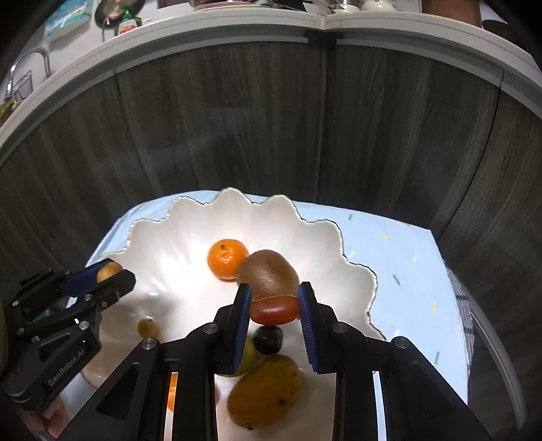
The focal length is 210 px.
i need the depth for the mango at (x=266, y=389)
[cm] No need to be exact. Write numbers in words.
twelve centimetres
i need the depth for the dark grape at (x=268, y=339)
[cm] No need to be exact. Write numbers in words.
sixteen centimetres
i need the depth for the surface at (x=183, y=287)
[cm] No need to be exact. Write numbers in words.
twenty-three centimetres
